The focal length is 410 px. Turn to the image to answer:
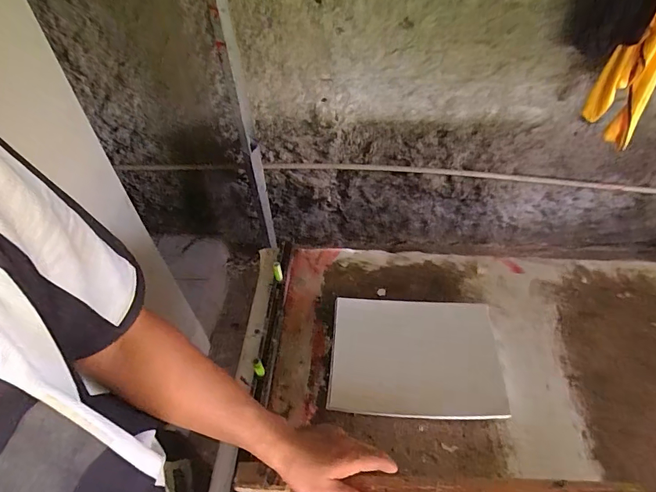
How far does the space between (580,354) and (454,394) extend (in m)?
0.230

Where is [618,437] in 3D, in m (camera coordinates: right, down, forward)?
(0.414, 0.273, 0.581)

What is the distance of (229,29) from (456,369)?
104.0 centimetres

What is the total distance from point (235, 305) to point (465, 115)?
112.7cm

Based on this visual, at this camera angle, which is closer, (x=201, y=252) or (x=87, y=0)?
(x=87, y=0)

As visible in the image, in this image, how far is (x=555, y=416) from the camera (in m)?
0.606

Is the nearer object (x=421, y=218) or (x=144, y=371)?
(x=144, y=371)

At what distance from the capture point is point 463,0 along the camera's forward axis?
108.1 centimetres

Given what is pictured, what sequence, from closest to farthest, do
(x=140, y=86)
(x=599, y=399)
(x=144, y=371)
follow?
1. (x=144, y=371)
2. (x=599, y=399)
3. (x=140, y=86)

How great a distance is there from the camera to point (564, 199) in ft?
5.070

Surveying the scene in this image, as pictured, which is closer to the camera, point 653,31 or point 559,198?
point 653,31

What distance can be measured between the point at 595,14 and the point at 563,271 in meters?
0.801

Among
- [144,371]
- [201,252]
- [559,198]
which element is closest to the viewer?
[144,371]

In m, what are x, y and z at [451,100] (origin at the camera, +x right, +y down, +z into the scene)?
(0.396, -0.467, 1.309)

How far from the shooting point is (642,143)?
1.362 meters

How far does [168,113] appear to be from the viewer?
133.4cm

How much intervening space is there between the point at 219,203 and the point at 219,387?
50.26 inches

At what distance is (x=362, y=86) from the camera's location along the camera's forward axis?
1.268m

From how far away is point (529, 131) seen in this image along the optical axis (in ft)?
4.466

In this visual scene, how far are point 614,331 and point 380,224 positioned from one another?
109.4 centimetres

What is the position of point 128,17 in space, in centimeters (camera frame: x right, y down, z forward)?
(-56.2, -64.0, 113.7)

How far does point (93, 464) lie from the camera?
0.325 metres

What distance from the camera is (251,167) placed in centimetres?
145.1
